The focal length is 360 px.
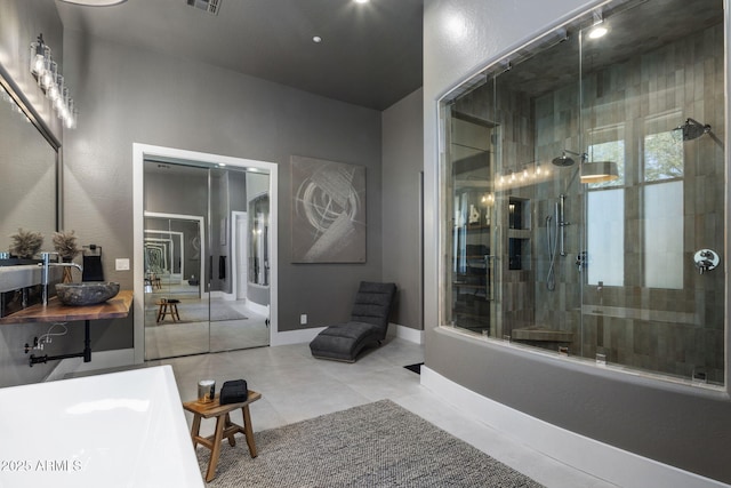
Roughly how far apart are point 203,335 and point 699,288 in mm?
4877

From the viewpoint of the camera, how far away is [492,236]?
343cm

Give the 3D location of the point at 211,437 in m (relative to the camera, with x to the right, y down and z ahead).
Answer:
(-0.94, 1.18, 2.19)

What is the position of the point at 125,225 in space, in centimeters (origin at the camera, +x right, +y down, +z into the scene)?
(-255, -19, 379)

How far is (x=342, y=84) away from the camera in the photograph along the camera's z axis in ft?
15.5

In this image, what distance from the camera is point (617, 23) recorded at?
2320 millimetres

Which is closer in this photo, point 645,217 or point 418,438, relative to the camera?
point 418,438

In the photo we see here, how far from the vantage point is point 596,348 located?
2.46m

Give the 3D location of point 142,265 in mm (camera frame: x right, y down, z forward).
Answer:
(-2402, 233, 3846)

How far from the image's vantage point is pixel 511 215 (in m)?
3.71

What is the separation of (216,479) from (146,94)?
389 cm

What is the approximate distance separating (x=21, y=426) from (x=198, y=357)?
3218mm

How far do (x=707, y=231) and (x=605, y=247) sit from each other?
829 mm

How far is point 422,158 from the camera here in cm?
484

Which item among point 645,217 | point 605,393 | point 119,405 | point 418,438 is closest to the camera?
point 119,405

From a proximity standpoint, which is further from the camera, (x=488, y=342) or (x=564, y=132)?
(x=564, y=132)

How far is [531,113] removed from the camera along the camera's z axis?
3.81 meters

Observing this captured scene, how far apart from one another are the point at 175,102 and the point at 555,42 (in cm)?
385

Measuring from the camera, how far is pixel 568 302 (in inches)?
144

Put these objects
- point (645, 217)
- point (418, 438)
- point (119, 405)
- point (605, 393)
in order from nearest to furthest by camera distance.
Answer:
point (119, 405)
point (605, 393)
point (418, 438)
point (645, 217)

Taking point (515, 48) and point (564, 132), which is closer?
point (515, 48)

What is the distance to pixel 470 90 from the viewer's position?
2.95m

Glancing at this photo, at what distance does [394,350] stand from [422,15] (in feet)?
12.1
